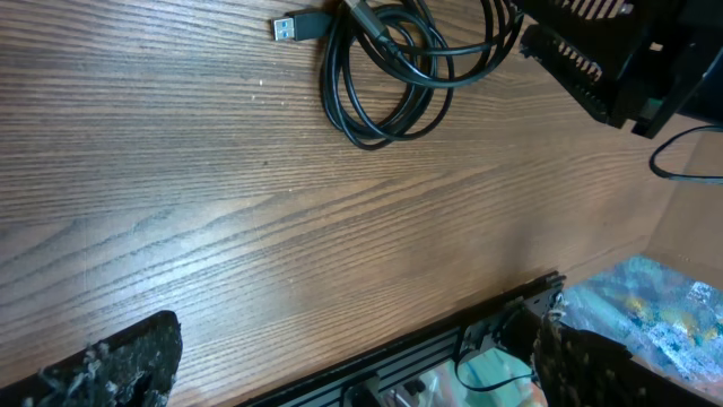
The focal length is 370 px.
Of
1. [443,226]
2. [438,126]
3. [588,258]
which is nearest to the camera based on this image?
[438,126]

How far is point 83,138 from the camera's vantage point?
0.640 feet

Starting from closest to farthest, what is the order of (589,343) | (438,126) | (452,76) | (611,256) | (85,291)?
1. (589,343)
2. (85,291)
3. (452,76)
4. (438,126)
5. (611,256)

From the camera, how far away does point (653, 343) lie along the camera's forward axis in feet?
2.85

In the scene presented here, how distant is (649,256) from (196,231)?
3.214 ft

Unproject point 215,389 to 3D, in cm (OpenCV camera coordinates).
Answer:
(-12.7, 16.0, 31.4)

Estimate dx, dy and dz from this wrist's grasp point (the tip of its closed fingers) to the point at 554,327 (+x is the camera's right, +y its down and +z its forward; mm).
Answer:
(47, -4, -8)

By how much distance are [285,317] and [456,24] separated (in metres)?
0.29

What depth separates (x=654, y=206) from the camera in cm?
75.7

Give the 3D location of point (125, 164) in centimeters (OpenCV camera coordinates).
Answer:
(-13.7, -2.3, 21.1)

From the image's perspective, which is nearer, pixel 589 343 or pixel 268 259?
pixel 589 343

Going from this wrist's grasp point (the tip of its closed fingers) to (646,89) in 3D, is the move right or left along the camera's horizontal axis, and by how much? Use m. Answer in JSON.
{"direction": "right", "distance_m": 0.144}

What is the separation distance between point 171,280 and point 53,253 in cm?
6.8

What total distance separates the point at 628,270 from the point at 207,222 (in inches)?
39.55

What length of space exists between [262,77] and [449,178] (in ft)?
0.69

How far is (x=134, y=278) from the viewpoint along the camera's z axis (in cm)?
23.9

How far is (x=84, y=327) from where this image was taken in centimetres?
23.4

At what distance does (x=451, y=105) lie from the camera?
1.086 ft

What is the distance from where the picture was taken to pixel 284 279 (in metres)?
0.31

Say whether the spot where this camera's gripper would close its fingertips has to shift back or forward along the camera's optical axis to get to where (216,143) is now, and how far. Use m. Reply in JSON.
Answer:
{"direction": "forward", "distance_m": 0.138}

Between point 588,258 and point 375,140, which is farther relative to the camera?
point 588,258

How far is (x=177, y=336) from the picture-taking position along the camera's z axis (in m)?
0.09

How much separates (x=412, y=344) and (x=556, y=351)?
0.37m

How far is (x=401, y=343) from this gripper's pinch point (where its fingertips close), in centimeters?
35.9

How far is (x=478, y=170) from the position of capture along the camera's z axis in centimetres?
39.0

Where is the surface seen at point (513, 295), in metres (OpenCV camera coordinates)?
(0.220, 0.133, 0.533)

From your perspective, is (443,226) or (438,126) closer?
(438,126)
